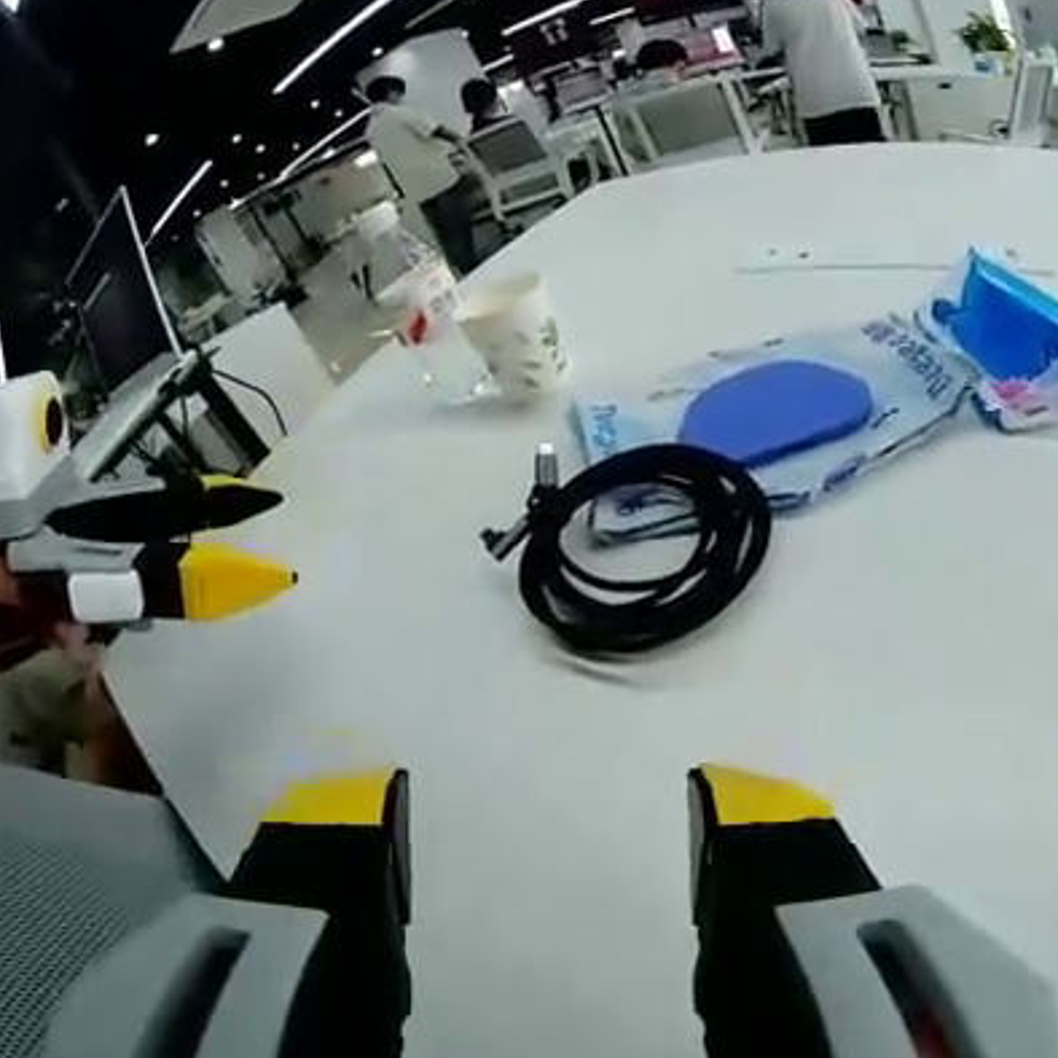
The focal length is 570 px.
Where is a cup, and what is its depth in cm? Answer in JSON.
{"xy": [508, 320], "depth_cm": 35.5}
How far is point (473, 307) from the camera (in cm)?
39.0
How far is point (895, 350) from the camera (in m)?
0.261
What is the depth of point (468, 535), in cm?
32.3
